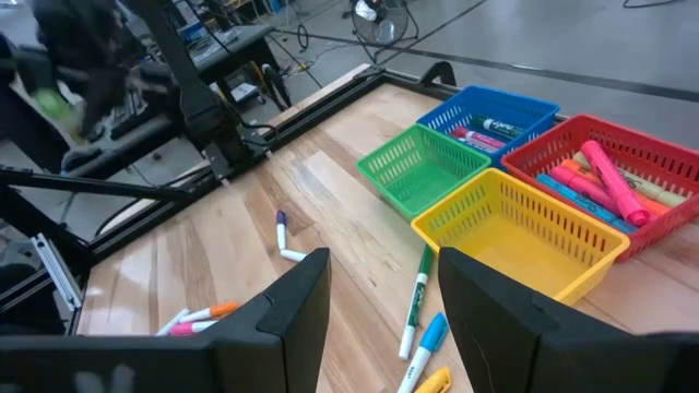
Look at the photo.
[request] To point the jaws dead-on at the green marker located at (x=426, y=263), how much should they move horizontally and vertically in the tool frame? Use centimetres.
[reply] right: 7.2 centimetres, down: 14.5 centimetres
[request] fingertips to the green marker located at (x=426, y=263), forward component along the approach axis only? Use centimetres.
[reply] 23.9 centimetres
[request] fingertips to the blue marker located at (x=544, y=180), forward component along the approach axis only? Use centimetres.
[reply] 27.7 centimetres
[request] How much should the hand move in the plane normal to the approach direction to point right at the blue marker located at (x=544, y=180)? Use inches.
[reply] right: 8.0 inches, down: 2.5 inches
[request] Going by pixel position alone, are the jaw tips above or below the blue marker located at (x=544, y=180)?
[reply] below
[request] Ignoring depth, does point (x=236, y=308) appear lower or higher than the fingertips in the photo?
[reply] lower
